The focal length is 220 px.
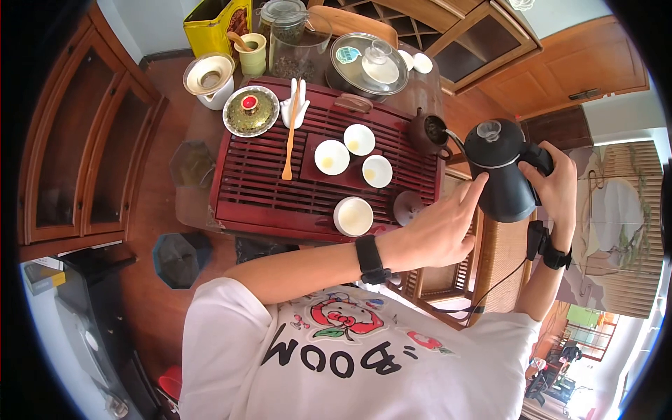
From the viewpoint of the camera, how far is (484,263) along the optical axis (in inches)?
24.19

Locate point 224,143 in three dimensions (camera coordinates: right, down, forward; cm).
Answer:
(-20.1, -11.3, 29.8)

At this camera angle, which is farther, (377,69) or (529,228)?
(377,69)

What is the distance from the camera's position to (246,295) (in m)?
0.218

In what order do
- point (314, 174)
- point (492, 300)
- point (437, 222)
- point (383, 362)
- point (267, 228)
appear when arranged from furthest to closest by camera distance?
point (492, 300) > point (314, 174) > point (267, 228) > point (437, 222) > point (383, 362)

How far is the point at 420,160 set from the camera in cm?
42.4

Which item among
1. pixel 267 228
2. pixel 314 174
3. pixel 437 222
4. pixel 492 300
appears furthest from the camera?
pixel 492 300

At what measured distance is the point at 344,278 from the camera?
0.238 metres

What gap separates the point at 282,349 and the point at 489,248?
69.0 centimetres

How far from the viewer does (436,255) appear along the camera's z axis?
23.4 cm

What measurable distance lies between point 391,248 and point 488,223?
570 millimetres

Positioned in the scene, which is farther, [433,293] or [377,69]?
[433,293]

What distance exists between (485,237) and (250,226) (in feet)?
2.303

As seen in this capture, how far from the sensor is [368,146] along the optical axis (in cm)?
34.2

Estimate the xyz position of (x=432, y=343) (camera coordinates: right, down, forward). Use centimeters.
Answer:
(12.0, 18.6, 25.1)

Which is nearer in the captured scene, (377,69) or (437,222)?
(437,222)

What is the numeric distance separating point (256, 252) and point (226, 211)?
18.5cm

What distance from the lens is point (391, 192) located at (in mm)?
400

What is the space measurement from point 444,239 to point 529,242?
0.628ft

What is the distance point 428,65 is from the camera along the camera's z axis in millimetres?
463

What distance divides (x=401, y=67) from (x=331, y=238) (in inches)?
15.05

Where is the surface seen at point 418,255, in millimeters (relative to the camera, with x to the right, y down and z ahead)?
(79, 48, 231)

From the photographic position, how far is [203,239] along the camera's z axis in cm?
90.4
